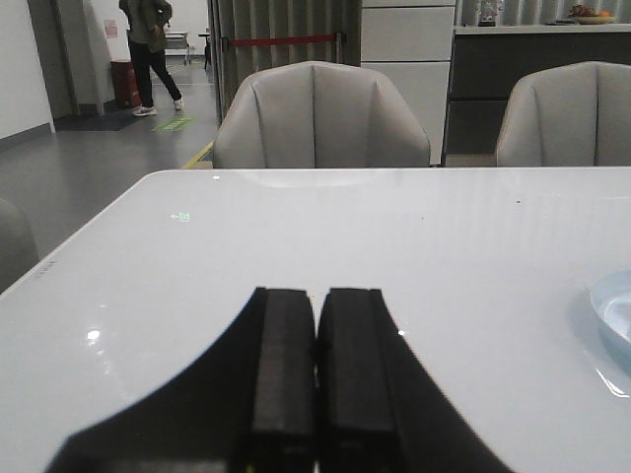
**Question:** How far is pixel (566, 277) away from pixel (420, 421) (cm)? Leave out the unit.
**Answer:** 51.3

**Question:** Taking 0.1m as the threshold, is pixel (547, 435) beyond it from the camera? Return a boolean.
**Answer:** true

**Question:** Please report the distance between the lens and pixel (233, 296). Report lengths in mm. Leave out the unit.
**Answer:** 492

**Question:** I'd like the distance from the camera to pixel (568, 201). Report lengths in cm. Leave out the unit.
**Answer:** 73.8

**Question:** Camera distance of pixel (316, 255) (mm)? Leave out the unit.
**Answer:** 575

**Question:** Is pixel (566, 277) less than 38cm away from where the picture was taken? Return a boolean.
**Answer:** false

